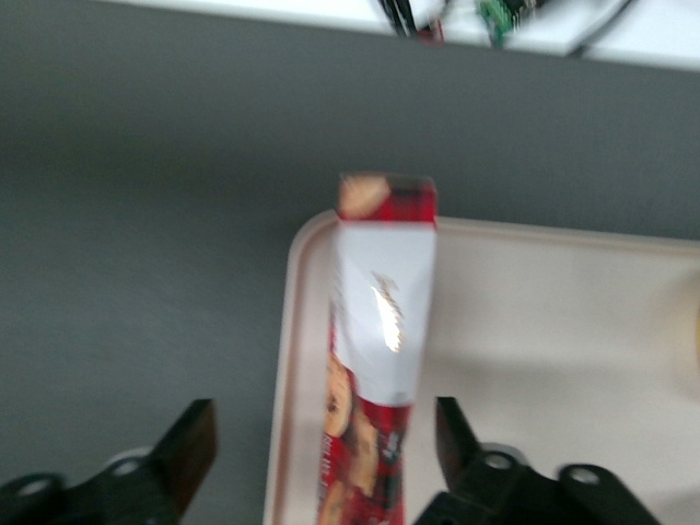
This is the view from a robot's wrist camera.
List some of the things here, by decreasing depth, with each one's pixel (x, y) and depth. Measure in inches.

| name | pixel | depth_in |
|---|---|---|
| beige plastic tray | [559, 347] | 10.7 |
| red white cookie package | [385, 240] | 6.8 |

